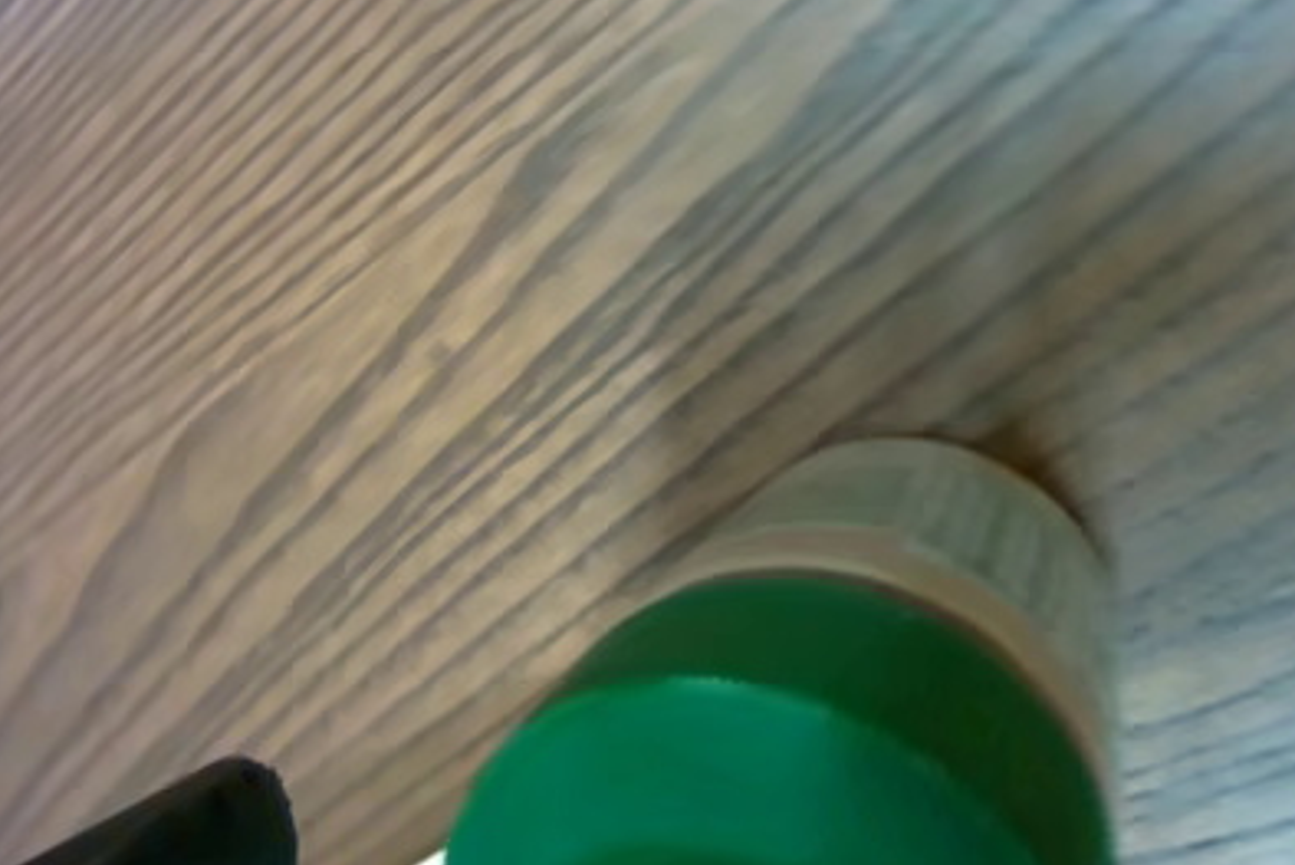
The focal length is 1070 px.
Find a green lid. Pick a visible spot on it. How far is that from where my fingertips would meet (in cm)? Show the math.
Where the fingertips would meet: pixel (806, 821), depth ≈ 9.5 cm
Green lid: pixel (787, 833), depth ≈ 8.7 cm
Forward = object depth - fingertip depth = 8.7 - 9.5 = -0.8 cm
Right of the fingertips ≈ -0.2 cm
Down from the fingertips ≈ -0.2 cm
Total distance = √(forward² + right² + down²) = √((-0.8)² + (-0.2)² + (-0.2)²) = 0.8 cm
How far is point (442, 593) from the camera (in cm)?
20.3
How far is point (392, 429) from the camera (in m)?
0.197
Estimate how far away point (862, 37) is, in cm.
15.6
